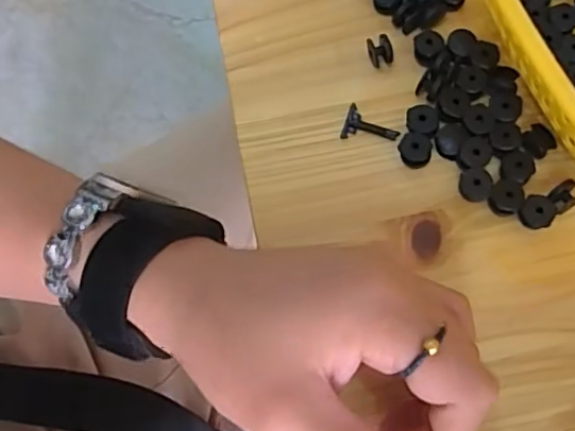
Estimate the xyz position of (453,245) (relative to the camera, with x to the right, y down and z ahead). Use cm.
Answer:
(6.9, 1.3, 24.9)

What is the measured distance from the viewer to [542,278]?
24.2 centimetres

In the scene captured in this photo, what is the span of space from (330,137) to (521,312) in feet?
0.36

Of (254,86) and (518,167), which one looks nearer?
(518,167)

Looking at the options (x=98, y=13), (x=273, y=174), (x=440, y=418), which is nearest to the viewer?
(x=440, y=418)

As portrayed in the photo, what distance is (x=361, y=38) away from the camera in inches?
11.32

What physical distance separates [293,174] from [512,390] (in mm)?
126

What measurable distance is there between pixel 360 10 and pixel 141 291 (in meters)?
0.17

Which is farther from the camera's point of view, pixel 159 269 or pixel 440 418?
pixel 159 269

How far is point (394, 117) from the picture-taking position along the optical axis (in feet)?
0.89

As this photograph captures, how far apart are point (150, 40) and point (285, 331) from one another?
3.798ft

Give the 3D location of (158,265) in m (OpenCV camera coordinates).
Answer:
(-0.044, 0.017, 0.219)

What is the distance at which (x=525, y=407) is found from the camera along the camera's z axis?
9.02 inches

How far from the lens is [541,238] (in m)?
0.25

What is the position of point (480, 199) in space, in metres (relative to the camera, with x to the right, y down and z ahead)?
(0.080, -0.007, 0.247)

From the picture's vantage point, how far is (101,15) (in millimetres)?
1295

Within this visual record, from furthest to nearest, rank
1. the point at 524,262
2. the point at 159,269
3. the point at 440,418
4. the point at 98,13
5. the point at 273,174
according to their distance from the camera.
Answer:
the point at 98,13
the point at 273,174
the point at 524,262
the point at 159,269
the point at 440,418

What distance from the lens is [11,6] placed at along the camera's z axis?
1.34 meters

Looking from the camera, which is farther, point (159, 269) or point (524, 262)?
point (524, 262)

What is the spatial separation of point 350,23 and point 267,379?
18.0 cm

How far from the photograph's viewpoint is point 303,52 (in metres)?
0.29

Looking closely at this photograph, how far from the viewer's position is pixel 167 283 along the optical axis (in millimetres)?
213

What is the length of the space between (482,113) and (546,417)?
0.13 metres
